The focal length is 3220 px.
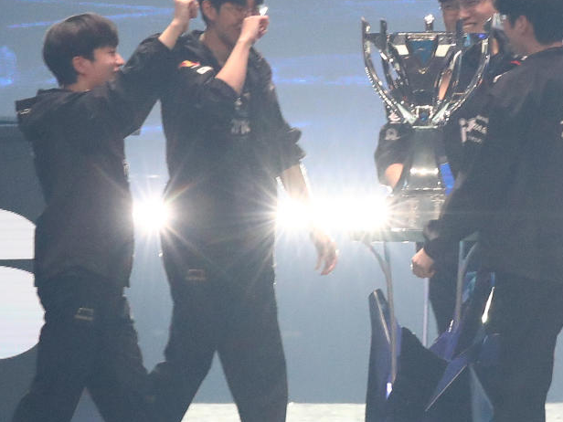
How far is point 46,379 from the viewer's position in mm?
9267

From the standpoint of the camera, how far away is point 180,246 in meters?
9.56

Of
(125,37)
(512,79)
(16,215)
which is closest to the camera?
(512,79)

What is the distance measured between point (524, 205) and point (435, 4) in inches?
1144

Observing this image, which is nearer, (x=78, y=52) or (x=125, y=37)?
(x=78, y=52)

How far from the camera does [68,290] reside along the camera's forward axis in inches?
365

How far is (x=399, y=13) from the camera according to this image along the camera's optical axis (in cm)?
3938

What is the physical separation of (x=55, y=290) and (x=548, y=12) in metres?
1.63

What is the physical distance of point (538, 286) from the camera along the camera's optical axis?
8.96 metres

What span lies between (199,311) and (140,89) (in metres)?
0.74

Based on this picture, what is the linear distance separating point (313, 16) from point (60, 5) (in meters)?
3.16

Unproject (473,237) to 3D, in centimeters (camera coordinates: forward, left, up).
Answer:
(1000, -60, -8)

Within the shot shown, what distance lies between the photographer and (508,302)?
29.7ft

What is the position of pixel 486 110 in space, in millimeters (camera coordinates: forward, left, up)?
(9038, -576, 284)

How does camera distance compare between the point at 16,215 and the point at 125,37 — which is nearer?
the point at 16,215

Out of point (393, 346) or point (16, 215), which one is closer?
point (393, 346)

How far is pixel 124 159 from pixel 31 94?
3178 centimetres

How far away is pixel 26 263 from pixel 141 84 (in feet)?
12.2

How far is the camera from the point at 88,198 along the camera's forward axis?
9.32 m

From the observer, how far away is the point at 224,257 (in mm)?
9515

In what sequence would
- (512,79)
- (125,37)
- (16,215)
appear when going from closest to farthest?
(512,79) → (16,215) → (125,37)

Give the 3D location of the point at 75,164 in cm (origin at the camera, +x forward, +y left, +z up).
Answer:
(935, 60, 13)

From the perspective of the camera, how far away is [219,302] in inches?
377
